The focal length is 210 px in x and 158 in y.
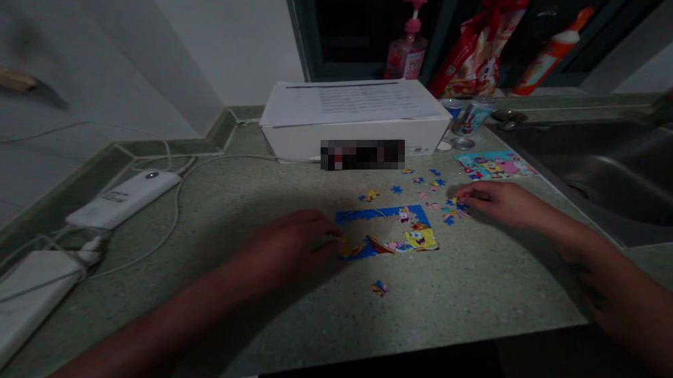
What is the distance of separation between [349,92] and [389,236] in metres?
0.393

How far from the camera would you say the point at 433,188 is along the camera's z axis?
0.386 metres

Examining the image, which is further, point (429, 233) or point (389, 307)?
point (429, 233)

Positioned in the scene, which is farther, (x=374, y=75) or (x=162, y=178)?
(x=374, y=75)

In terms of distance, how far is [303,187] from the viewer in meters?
0.416

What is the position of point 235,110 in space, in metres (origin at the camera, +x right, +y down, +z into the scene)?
(-0.265, -0.278, 0.581)

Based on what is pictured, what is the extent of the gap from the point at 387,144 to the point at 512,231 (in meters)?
0.295

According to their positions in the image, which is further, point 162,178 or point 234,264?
point 162,178

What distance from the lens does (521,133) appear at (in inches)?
19.03

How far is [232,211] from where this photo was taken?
0.390m

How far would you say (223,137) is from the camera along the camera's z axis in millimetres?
519

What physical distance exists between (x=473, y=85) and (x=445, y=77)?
8.0 cm

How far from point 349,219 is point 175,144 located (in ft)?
1.351

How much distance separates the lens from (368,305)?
271mm

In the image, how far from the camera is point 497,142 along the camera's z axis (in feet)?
1.541

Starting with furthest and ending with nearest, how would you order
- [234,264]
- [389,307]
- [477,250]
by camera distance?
[477,250] → [389,307] → [234,264]

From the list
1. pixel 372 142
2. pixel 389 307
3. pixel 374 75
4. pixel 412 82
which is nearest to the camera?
pixel 389 307

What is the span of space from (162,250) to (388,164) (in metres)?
0.409

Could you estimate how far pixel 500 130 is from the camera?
497 millimetres

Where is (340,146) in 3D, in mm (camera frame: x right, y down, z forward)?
(9, -112, 411)

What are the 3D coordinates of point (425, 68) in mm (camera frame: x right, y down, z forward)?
(265, -474, 561)

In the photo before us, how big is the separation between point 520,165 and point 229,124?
0.712 metres

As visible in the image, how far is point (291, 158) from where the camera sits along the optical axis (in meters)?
0.429
